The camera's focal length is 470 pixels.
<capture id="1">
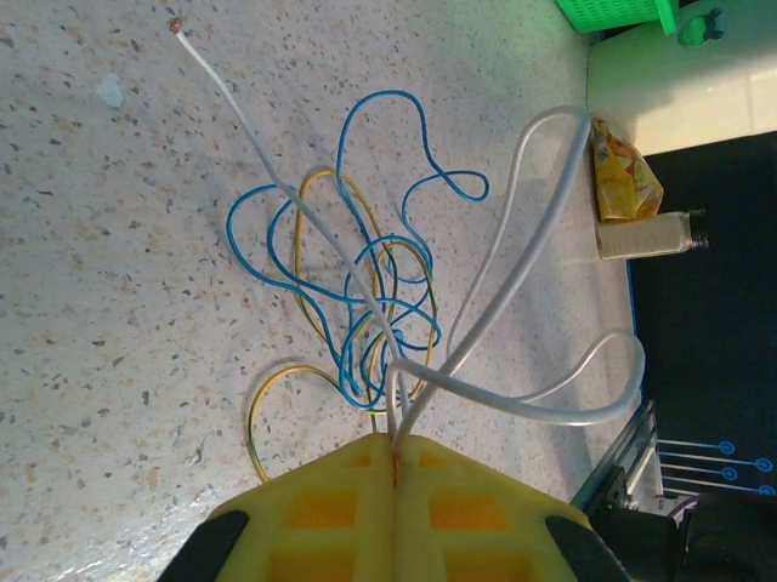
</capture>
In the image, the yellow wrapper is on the right.
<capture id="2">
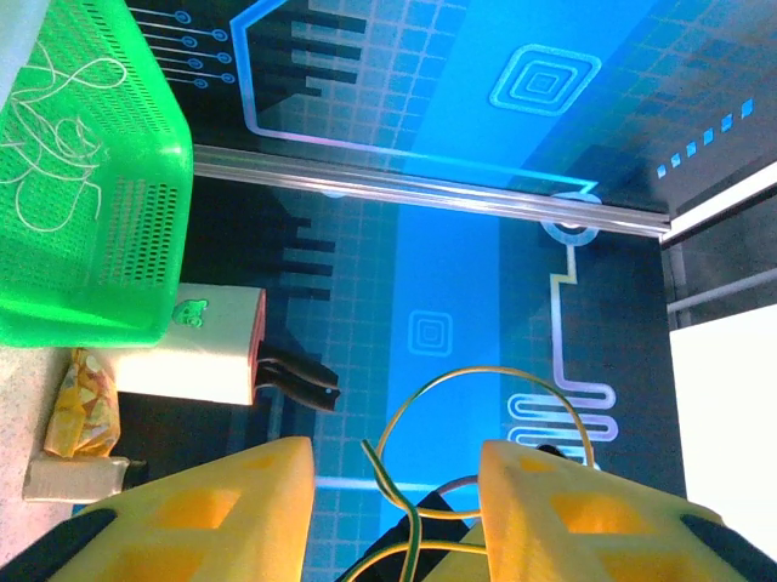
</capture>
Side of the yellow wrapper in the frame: left.
